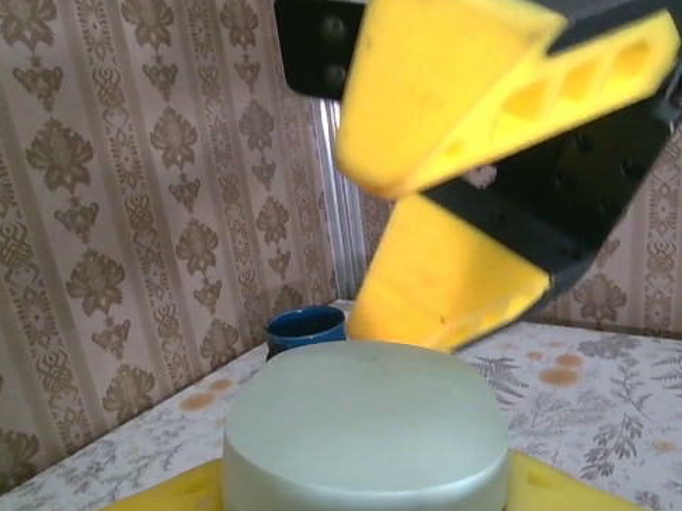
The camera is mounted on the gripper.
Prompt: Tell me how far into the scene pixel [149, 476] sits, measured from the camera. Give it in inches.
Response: 19.9 inches.

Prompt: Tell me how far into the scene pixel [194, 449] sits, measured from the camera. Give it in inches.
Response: 21.2 inches.

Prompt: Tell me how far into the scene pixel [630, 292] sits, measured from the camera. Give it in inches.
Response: 27.3 inches.

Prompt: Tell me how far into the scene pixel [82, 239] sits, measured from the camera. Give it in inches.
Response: 22.9 inches.

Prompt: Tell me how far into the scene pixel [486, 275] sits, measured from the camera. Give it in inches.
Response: 6.6 inches.

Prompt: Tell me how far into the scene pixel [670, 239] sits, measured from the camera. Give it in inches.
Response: 25.6 inches.

